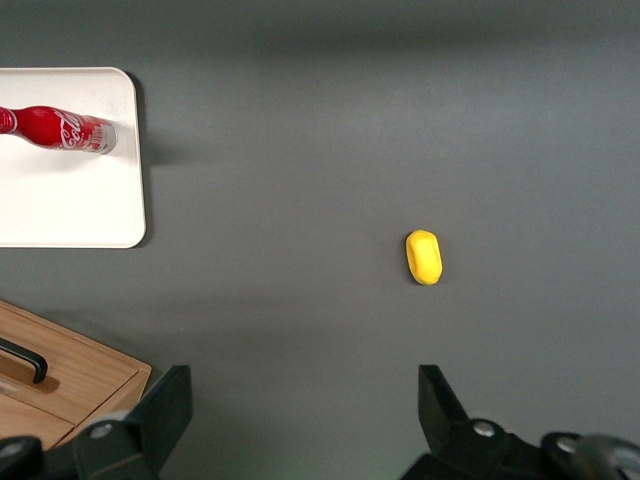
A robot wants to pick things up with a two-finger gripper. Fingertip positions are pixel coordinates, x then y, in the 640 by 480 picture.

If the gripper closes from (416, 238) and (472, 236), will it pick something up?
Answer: No

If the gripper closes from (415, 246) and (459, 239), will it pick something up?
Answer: No

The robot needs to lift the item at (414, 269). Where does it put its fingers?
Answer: [[400, 258], [443, 253]]

